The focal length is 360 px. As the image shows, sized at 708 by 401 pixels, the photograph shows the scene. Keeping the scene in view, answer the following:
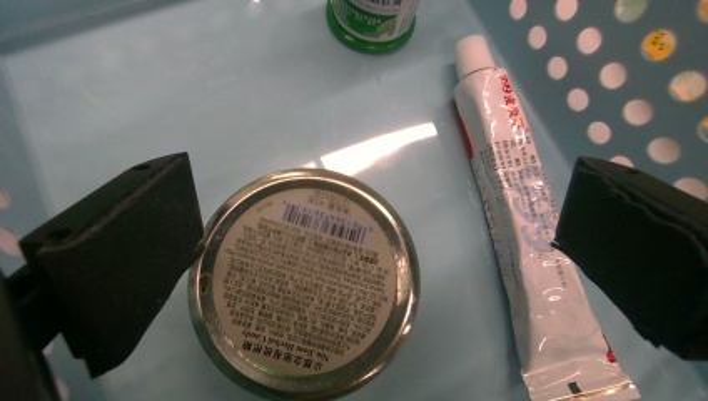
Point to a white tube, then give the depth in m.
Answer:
[526,243], 0.125 m

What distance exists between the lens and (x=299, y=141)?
0.142m

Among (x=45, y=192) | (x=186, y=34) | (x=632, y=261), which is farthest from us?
(x=186, y=34)

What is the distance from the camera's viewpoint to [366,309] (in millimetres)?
106

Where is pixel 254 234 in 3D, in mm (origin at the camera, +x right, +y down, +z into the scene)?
(-29, 10, 108)

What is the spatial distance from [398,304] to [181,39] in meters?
0.134

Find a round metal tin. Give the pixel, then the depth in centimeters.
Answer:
(304, 279), 10.7 centimeters

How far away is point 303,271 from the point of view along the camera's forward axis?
0.107 metres

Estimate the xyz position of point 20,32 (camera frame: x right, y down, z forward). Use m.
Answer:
(-0.127, -0.064, 0.138)

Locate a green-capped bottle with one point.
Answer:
(373,20)

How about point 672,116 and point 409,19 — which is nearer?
point 672,116

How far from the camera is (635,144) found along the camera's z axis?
12.5 cm

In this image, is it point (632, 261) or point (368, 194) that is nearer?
point (632, 261)

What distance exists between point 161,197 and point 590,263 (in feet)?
0.299

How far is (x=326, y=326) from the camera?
0.104 meters

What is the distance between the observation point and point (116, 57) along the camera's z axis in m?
0.143

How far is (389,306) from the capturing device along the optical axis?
107 millimetres

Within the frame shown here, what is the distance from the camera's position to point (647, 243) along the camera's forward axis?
6.5cm

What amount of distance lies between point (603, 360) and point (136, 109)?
0.191m

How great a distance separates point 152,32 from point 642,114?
185 millimetres

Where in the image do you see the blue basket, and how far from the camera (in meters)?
(101, 92), 0.139 meters
